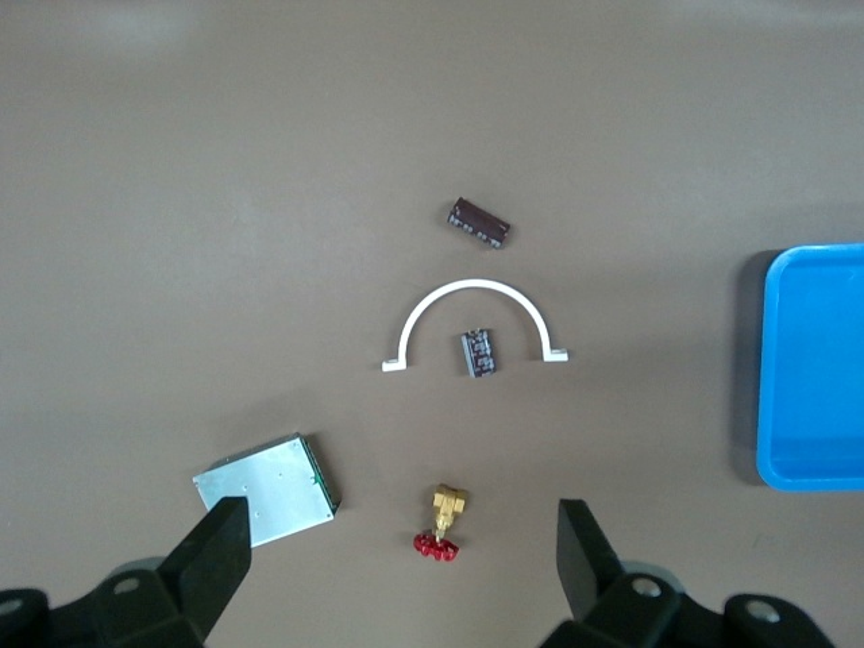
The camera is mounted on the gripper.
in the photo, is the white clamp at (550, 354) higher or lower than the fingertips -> higher
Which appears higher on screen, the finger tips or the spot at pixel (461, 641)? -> the finger tips
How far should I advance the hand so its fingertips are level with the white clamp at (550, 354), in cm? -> roughly 39.1 cm
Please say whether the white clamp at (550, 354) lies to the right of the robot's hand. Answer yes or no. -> yes
